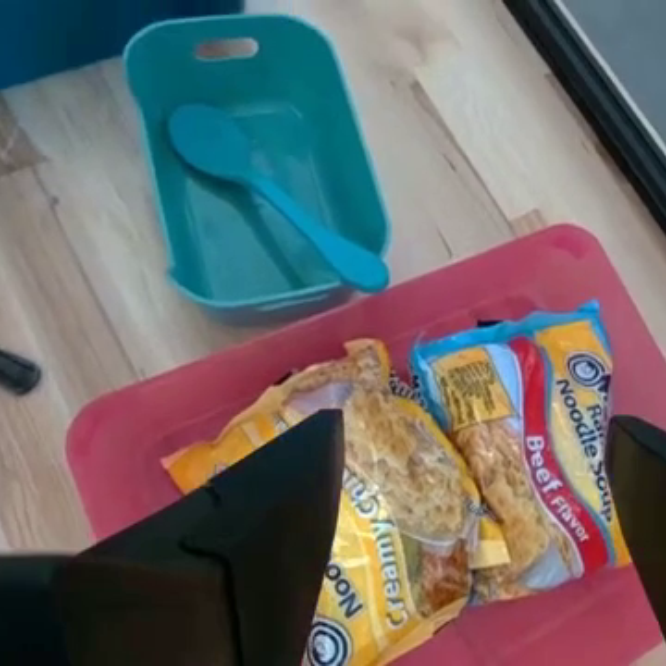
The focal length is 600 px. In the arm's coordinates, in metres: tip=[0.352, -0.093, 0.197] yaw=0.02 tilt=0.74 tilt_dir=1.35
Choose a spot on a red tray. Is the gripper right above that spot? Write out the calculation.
Red tray: pixel (583, 626)
Going straight down, the gripper lands at: (367, 508)
Offset right in the image ≈ 0.120 m
Offset up in the image ≈ -0.053 m
Image right, in the arm's axes = (cos(yaw), sin(yaw)) = (cos(0.02), sin(0.02)) = (1.000, 0.020)
Image up, in the arm's axes = (-sin(yaw), cos(yaw)) = (-0.020, 1.000)
Move = offset right × image right + offset up × image up = 0.120 × (1.000, 0.020) + (-0.053) × (-0.020, 1.000) = (0.121, -0.051) m
New position = tip + move = (0.352, -0.093) + (0.121, -0.051) = (0.473, -0.144) m
Length of the move = √(0.121² + (-0.051)²) = 0.131 m
Lined up (within 0.02 m)? 0.131 ≥ 0.02, so no
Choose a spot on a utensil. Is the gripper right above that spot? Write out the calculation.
Utensil: pixel (4, 367)
Going straight down, the gripper lands at: (367, 508)
Offset right in the image ≈ -0.172 m
Offset up in the image ≈ 0.065 m
Image right, in the arm's axes = (cos(yaw), sin(yaw)) = (cos(0.02), sin(0.02)) = (1.000, 0.020)
Image up, in the arm's axes = (-sin(yaw), cos(yaw)) = (-0.020, 1.000)
Move = offset right × image right + offset up × image up = -0.172 × (1.000, 0.020) + 0.065 × (-0.020, 1.000) = (-0.173, 0.062) m
New position = tip + move = (0.352, -0.093) + (-0.173, 0.062) = (0.179, -0.031) m
Length of the move = √((-0.173)² + 0.062²) = 0.184 m
Lined up (within 0.02 m)? 0.184 ≥ 0.02, so no
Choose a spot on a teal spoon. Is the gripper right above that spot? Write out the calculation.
Teal spoon: pixel (209, 141)
Going straight down, the gripper lands at: (367, 508)
Offset right in the image ≈ -0.092 m
Offset up in the image ≈ 0.199 m
Image right, in the arm's axes = (cos(yaw), sin(yaw)) = (cos(0.02), sin(0.02)) = (1.000, 0.020)
Image up, in the arm's axes = (-sin(yaw), cos(yaw)) = (-0.020, 1.000)
Move = offset right × image right + offset up × image up = -0.092 × (1.000, 0.020) + 0.199 × (-0.020, 1.000) = (-0.096, 0.197) m
New position = tip + move = (0.352, -0.093) + (-0.096, 0.197) = (0.256, 0.104) m
Length of the move = √((-0.096)² + 0.197²) = 0.219 m
Lined up (within 0.02 m)? 0.219 ≥ 0.02, so no
